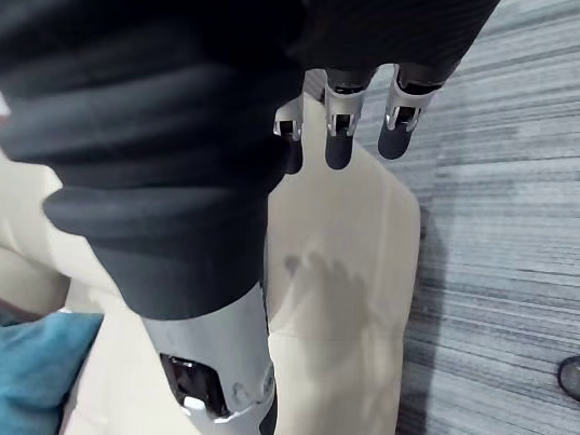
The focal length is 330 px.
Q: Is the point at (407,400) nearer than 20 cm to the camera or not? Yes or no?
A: no
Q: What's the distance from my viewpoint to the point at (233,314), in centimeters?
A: Its depth is about 7 cm.
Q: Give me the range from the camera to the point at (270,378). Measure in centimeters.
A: It's about 8 cm away.
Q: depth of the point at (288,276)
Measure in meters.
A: Depth: 0.32 m.
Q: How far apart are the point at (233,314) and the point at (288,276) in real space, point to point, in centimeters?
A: Roughly 26 cm in a straight line.
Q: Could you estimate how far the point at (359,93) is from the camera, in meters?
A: The point at (359,93) sits about 0.15 m away.
